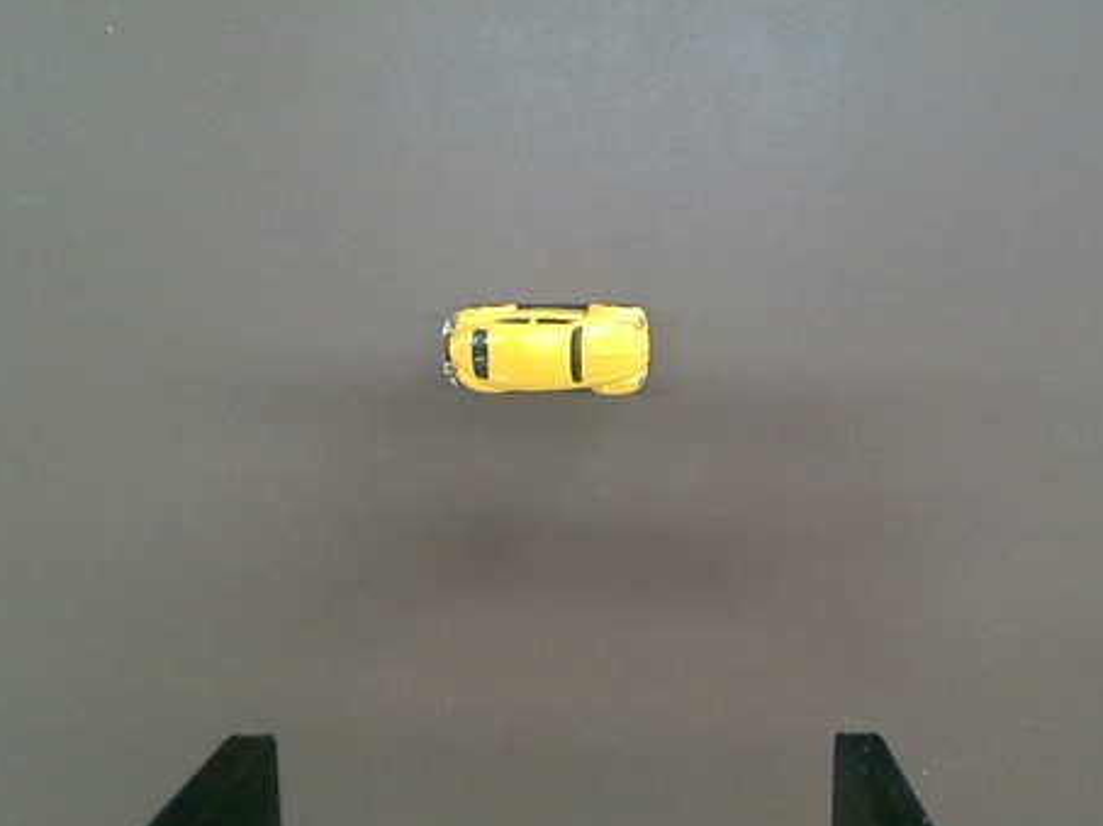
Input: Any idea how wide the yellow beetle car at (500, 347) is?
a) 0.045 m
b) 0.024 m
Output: a
